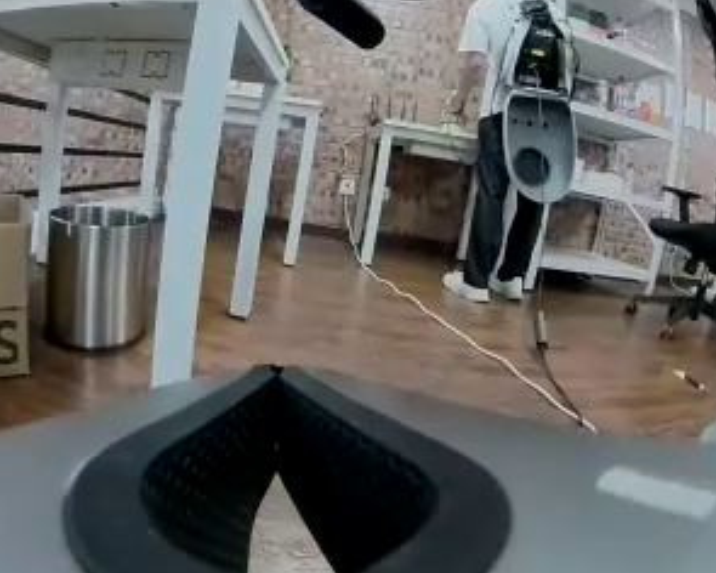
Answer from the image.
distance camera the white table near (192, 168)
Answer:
42.6 cm or so.
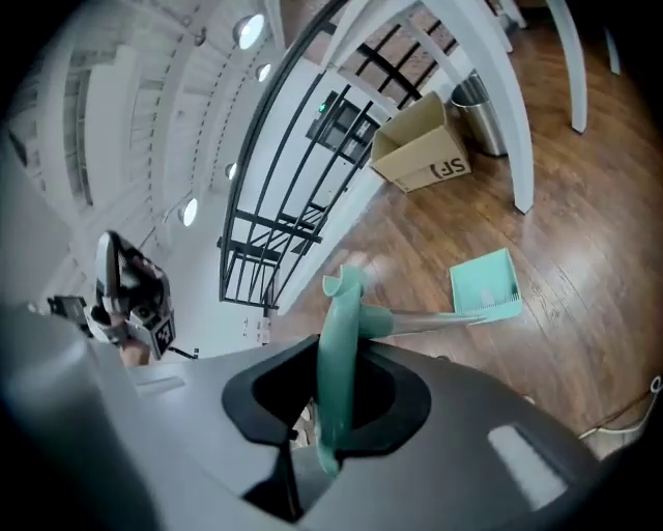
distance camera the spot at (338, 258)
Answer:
135.9 cm or so.
